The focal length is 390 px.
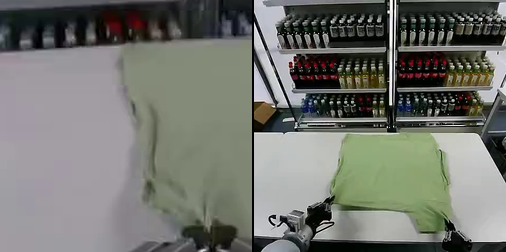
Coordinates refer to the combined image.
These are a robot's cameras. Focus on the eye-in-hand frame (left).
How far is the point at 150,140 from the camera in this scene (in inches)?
14.87

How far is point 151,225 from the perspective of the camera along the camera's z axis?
0.29 m

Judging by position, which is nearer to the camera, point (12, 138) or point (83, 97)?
point (12, 138)

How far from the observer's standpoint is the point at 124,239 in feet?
0.92

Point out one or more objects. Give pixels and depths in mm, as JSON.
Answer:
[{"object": "fabric", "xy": [236, 183], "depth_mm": 316}]

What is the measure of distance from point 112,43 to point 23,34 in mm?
309

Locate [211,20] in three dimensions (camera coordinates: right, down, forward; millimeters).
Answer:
(277, -340, 1222)

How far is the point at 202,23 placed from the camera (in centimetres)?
124.1

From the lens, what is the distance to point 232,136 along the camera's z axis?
37.9 centimetres

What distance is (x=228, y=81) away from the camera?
19.22 inches

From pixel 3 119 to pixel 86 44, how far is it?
0.93 m

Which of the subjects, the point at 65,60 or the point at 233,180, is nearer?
the point at 233,180

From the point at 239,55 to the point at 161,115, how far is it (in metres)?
0.21

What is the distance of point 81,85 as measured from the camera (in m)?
0.51

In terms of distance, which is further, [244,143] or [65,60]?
[65,60]

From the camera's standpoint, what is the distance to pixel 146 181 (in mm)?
326

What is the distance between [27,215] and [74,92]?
21.0cm

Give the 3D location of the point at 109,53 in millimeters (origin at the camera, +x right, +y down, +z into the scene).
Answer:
(-23, -111, 602)
